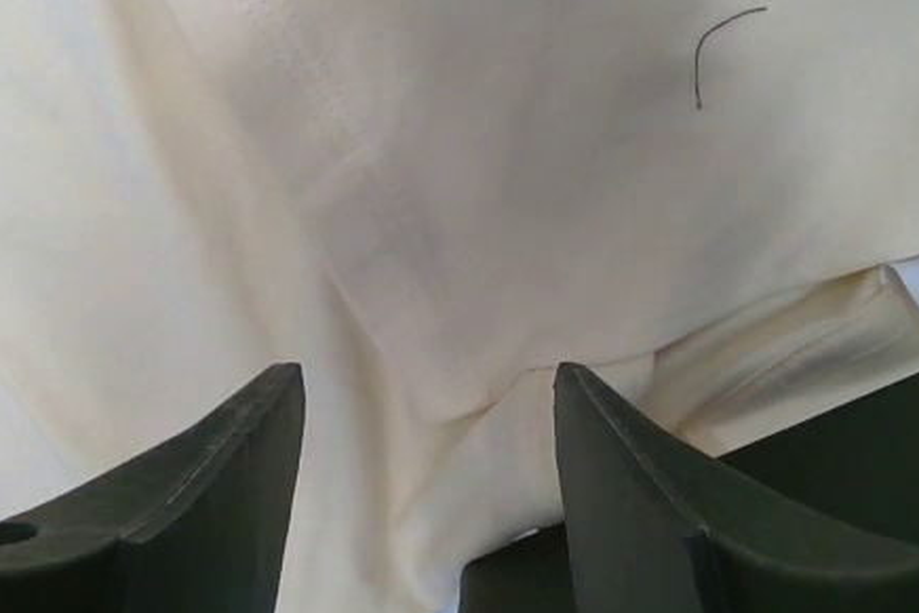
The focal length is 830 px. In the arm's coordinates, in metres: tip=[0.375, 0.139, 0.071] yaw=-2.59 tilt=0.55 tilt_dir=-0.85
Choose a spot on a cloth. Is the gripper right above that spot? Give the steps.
Cloth: pixel (178, 76)
Going straight down, the gripper lands at: (453, 280)
Offset right in the picture ≈ -0.064 m
Offset up in the picture ≈ 0.048 m
Picture right, in the arm's axes = (cos(yaw), sin(yaw)) = (cos(-2.59), sin(-2.59)) = (-0.852, -0.524)
Picture up, in the arm's axes = (-sin(yaw), cos(yaw)) = (0.524, -0.852)
Move = offset right × picture right + offset up × picture up = -0.064 × (-0.852, -0.524) + 0.048 × (0.524, -0.852) = (0.080, -0.007) m
Target = tip + move = (0.375, 0.139) + (0.080, -0.007) = (0.455, 0.132) m
Distance to move = √(0.080² + (-0.007)²) = 0.080 m
Lined up (within 0.02 m)? 0.080 ≥ 0.02, so no
